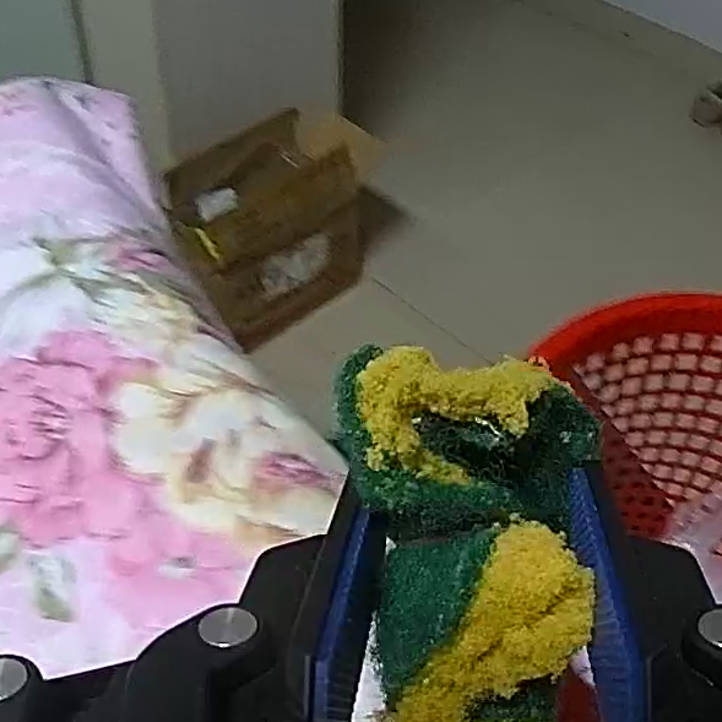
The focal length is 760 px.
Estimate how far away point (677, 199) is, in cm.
149.2
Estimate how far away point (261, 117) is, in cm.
110.3
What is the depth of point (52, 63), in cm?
102.6
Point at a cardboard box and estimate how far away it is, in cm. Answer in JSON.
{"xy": [261, 211], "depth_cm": 99.5}
